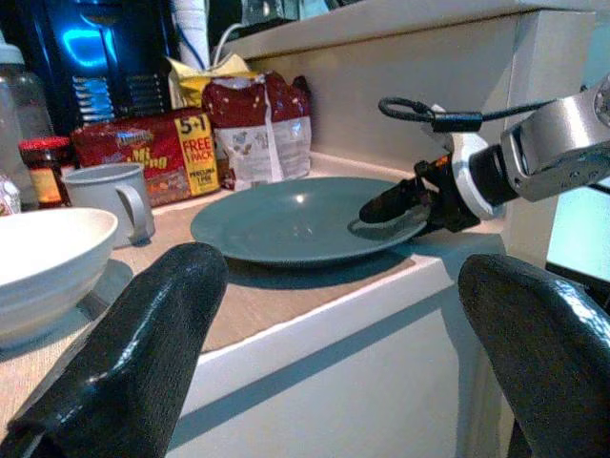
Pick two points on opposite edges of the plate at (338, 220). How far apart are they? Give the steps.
True size ≈ 21.9 cm
Edge pixels: (191, 229), (427, 215)
Size in pixels = √((427 - 191)² + (229 - 215)²) = 236 px
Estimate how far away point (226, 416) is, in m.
0.289
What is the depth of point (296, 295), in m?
0.316
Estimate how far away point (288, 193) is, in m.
0.484
